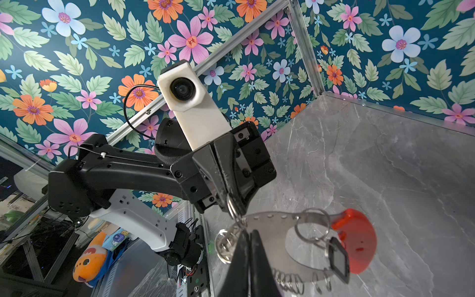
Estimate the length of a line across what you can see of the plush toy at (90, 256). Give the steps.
True size ≈ 10.0 cm
Edges: (83, 252), (102, 265)
Apparent size = √((102 − 83)² + (265 − 252)²) = 23 px
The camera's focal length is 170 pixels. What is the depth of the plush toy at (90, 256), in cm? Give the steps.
Distance = focal length × true size ÷ apparent size = 170 × 10.0 ÷ 23 = 73.9 cm
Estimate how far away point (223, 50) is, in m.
0.611
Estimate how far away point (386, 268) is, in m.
0.307
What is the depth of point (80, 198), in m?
0.272
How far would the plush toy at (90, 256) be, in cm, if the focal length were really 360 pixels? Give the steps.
Distance = focal length × true size ÷ apparent size = 360 × 10.0 ÷ 23 = 156.5 cm
